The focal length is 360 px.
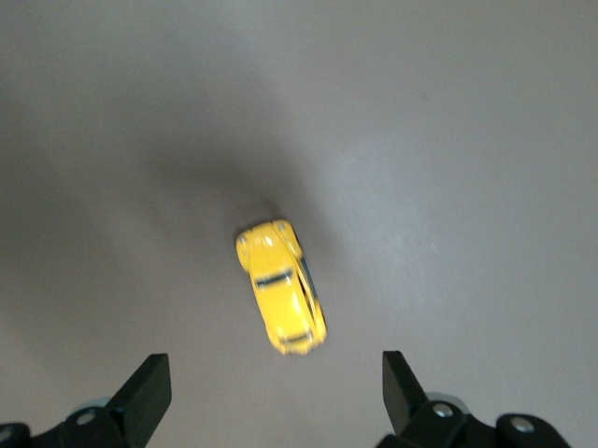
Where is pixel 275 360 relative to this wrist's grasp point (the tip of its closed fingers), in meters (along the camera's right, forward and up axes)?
(-0.011, 0.140, -0.054)

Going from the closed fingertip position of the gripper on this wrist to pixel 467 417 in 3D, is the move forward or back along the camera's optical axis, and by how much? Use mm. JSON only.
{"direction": "back", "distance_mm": 62}

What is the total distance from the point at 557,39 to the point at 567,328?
22.5 centimetres

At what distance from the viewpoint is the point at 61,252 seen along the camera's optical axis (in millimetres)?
296

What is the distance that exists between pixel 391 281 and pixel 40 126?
0.306 metres

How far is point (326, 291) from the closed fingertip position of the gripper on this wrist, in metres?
0.135

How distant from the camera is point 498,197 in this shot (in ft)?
0.920

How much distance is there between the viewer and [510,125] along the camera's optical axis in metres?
0.273

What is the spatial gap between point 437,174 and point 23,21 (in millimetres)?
337

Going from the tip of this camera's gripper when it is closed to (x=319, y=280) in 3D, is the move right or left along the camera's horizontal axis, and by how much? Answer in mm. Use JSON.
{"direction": "right", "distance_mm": 25}

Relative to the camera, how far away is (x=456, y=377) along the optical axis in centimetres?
30.0

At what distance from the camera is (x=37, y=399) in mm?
313

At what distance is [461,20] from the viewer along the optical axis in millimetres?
265

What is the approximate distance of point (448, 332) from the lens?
296 millimetres

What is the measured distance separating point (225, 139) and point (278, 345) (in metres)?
0.162

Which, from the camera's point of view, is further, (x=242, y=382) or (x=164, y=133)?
(x=242, y=382)

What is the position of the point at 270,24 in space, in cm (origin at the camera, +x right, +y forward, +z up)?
(-2.3, 26.9, 15.1)

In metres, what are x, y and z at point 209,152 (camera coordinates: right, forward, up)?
(-0.072, 0.283, 0.057)

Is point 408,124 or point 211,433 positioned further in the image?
point 211,433

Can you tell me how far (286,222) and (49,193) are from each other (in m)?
0.196

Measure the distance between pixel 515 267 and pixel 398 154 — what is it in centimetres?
13.1

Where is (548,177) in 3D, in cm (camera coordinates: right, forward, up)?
(19.2, 27.7, 3.7)

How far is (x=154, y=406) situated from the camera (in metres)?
0.133

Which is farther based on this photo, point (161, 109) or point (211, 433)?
point (211, 433)

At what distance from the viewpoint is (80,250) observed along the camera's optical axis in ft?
0.969
